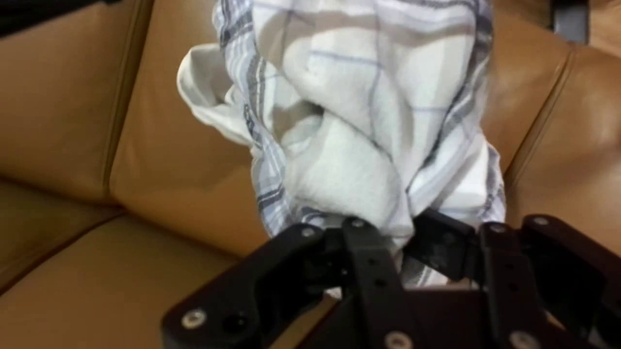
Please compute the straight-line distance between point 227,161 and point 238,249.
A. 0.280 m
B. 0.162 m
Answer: B.
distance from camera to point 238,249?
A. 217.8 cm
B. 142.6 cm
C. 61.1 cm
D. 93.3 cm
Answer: C.
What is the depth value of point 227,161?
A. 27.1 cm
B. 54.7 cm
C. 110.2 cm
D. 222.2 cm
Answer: B.
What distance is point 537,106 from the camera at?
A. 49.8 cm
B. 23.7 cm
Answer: A.
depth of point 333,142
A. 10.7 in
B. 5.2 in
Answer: B.
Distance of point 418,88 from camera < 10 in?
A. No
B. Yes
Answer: B.
